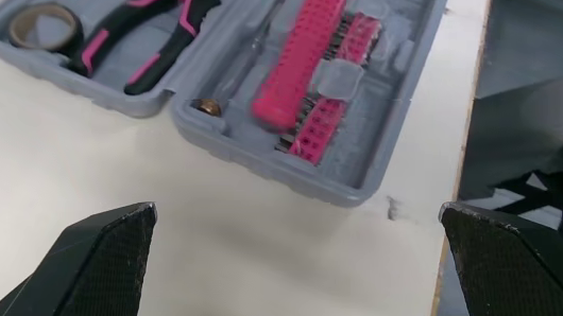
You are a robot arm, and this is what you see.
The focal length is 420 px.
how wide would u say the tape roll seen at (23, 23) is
4.3 centimeters
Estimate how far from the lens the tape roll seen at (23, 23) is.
25.2 centimeters
